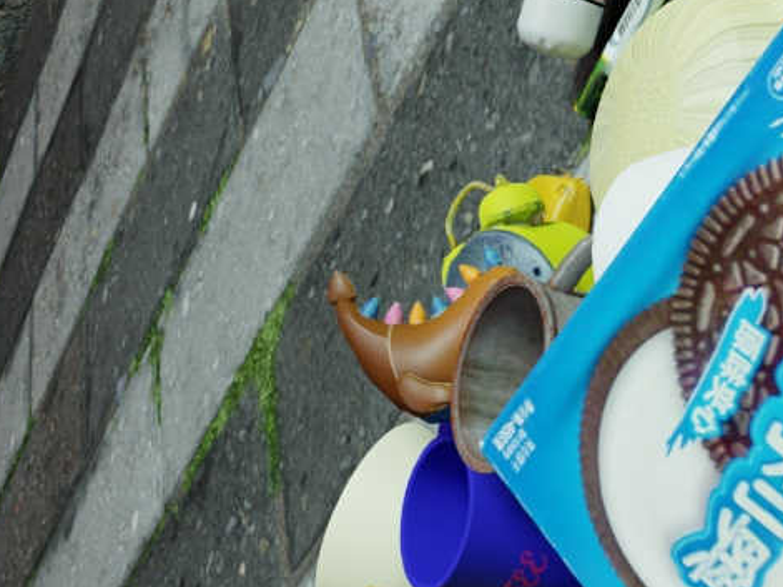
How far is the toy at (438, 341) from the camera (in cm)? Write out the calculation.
Opposite edges: (330, 274), (521, 273)
True span ≈ 9.3 cm
Span in the image = √((521 - 330)² + (274 - 273)²) = 191 px
Focal length ≈ 1530 px
Depth = focal length · true span / span in the image = 1530 · 9.3 / 191 = 74.5 cm
